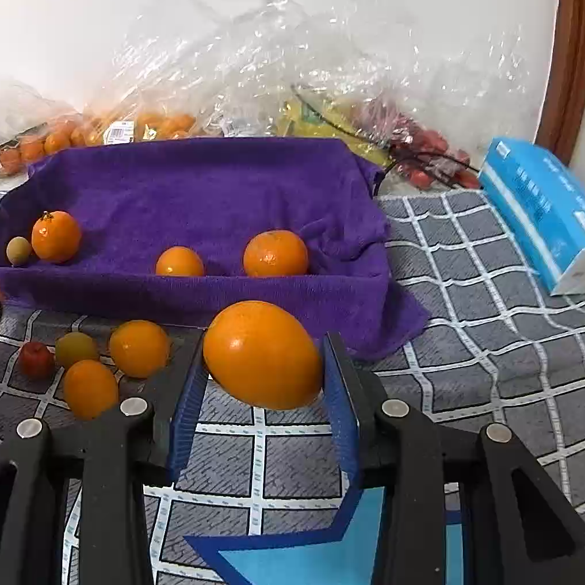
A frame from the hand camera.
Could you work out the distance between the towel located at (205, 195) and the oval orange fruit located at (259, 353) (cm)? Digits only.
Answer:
25.4
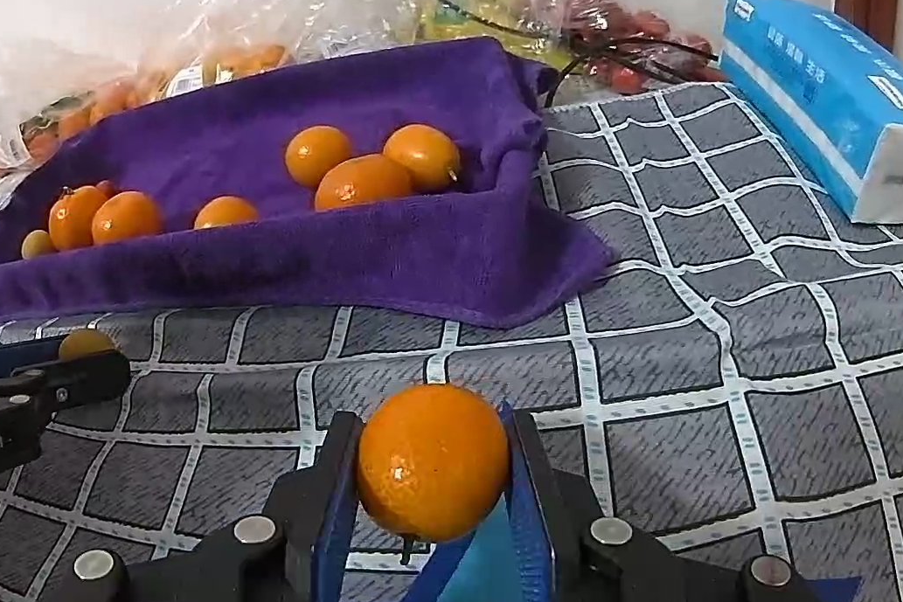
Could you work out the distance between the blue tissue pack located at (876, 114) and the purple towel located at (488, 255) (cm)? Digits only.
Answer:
17.7
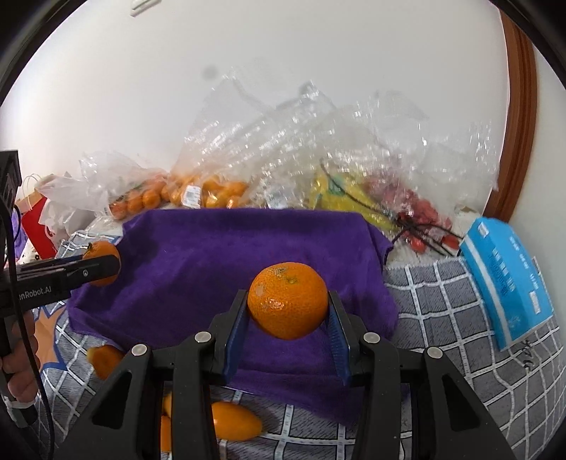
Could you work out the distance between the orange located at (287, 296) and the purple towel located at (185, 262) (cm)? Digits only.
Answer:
20.6
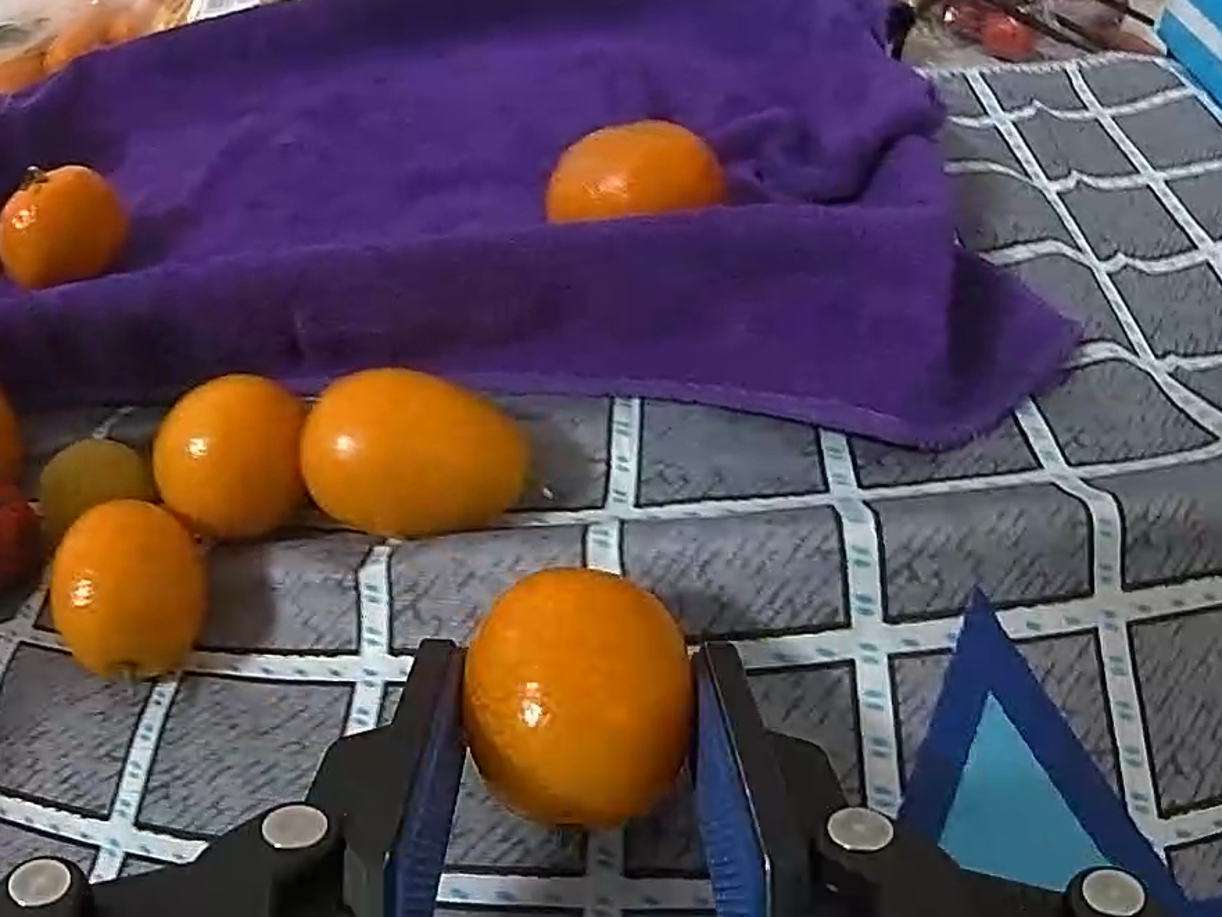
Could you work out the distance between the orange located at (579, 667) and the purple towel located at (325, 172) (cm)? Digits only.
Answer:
21.5
